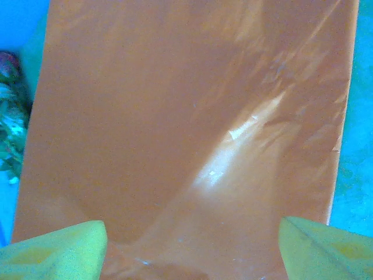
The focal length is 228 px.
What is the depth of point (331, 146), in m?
0.192
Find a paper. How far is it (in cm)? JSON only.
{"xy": [175, 116], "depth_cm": 26.9}
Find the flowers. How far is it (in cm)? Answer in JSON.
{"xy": [9, 116], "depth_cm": 43.5}
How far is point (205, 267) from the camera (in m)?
0.275
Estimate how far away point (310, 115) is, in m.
0.197
